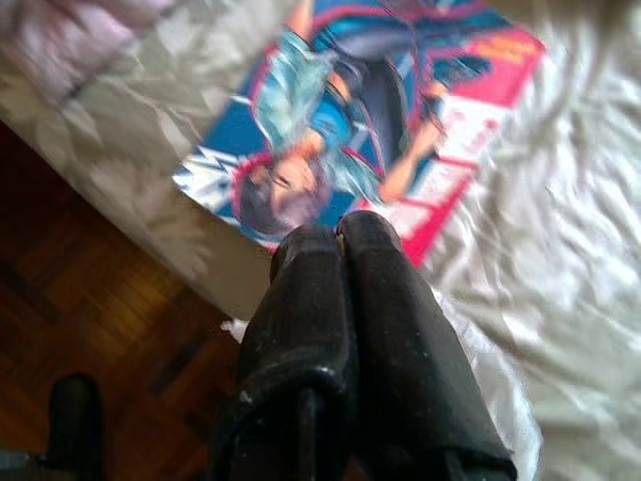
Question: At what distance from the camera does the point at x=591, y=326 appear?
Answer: 25.3 cm.

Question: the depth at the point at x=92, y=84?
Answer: 24.3 cm.

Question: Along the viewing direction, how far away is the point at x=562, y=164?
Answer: 26.4 cm.

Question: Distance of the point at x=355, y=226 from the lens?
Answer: 8.7 cm.

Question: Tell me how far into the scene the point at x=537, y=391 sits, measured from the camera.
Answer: 25.0 cm.

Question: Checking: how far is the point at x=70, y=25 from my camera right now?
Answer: 23.6 cm.

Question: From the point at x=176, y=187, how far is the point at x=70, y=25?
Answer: 11.3 cm.

